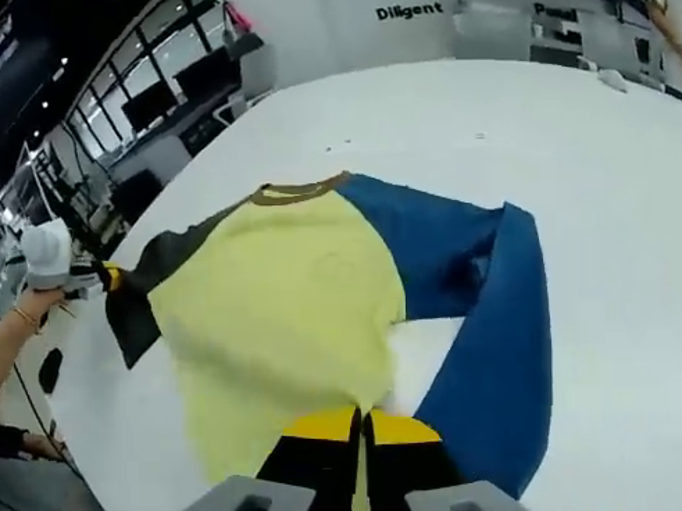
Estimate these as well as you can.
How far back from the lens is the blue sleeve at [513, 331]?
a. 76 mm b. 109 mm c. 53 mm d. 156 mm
d. 156 mm
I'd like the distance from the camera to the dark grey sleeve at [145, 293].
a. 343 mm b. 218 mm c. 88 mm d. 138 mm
a. 343 mm
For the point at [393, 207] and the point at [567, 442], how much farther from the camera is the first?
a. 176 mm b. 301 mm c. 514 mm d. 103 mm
a. 176 mm
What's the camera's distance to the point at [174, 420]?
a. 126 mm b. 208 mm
b. 208 mm
